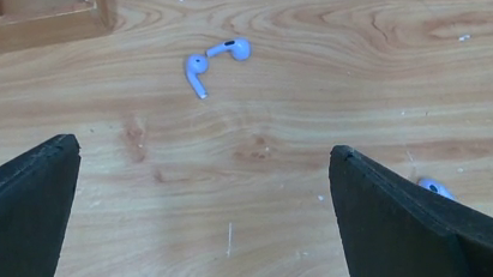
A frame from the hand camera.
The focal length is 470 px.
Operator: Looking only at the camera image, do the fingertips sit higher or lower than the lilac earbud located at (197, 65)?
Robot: lower
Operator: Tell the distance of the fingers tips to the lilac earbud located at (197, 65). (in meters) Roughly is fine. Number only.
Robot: 0.21
